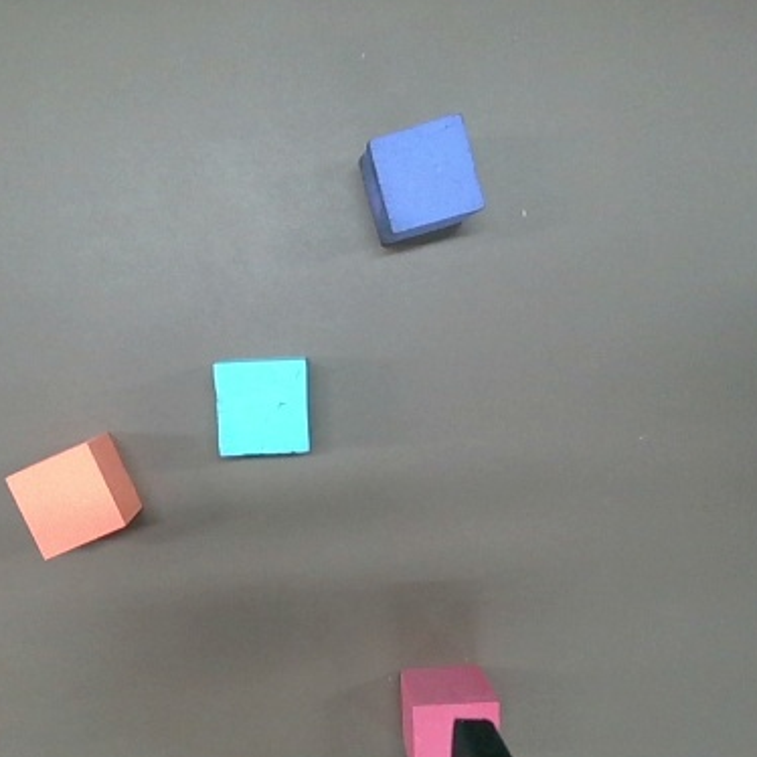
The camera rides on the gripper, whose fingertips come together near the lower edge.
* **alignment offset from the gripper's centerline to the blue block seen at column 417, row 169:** right by 9.7 cm, up by 19.9 cm
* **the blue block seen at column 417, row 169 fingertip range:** 39.7 cm
